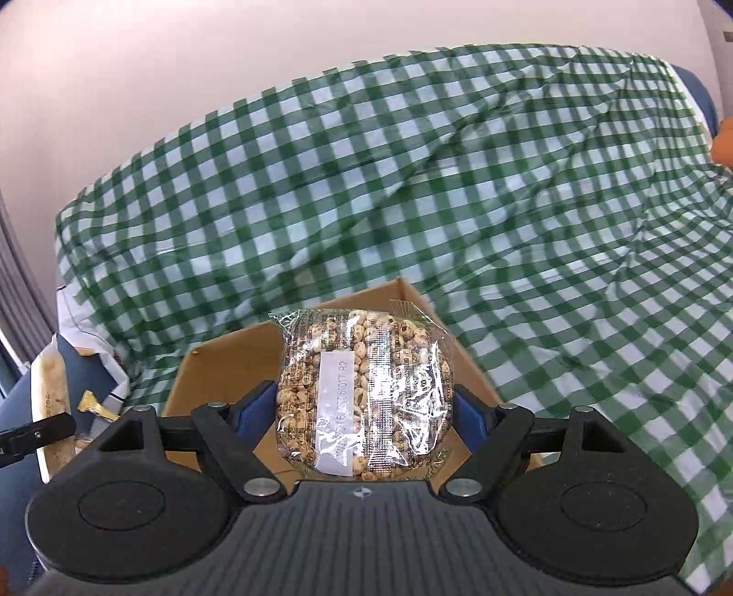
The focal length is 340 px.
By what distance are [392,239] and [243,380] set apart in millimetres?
352

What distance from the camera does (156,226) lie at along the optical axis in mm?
570

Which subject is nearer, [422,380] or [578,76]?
[422,380]

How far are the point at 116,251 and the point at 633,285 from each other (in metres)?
0.940

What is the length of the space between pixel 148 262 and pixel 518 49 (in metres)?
0.877

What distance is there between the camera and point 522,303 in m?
0.496

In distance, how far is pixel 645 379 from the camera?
0.300 m

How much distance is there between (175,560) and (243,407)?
0.069 metres

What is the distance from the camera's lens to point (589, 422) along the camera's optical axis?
7.4 centimetres

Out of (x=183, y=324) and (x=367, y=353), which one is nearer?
(x=367, y=353)

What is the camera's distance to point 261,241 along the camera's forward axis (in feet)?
1.911

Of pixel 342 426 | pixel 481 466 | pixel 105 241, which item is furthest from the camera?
pixel 105 241

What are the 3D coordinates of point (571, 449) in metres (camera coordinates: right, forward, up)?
(0.048, 0.063, -0.032)

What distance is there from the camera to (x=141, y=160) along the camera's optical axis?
550 millimetres

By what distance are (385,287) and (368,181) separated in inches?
10.29

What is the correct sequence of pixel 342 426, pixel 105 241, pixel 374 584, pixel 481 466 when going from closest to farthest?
pixel 374 584 < pixel 481 466 < pixel 342 426 < pixel 105 241

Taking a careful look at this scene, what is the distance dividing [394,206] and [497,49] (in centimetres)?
43.4

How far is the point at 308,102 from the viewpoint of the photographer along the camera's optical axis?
0.542 metres

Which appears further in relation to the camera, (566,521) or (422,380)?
(422,380)

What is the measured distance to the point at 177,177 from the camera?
55.9 centimetres

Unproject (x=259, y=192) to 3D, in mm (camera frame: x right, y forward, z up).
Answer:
(-183, 575, 205)

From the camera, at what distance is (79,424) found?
0.418 m

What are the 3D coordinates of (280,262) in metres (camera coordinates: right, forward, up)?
(-0.141, 0.581, 0.076)
